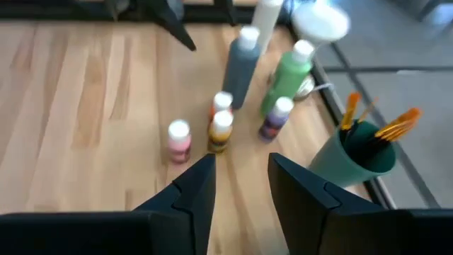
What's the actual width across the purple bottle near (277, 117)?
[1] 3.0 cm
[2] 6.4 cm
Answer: [1] 3.0 cm
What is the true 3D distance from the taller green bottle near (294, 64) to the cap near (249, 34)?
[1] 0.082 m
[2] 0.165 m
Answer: [1] 0.082 m
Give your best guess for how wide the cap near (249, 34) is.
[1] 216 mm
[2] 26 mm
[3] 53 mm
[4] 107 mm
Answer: [2] 26 mm
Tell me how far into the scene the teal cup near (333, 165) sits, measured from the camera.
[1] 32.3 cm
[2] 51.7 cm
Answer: [1] 32.3 cm
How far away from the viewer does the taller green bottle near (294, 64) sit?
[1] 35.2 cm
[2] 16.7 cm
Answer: [1] 35.2 cm
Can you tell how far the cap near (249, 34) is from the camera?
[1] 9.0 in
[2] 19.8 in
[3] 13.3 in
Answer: [3] 13.3 in
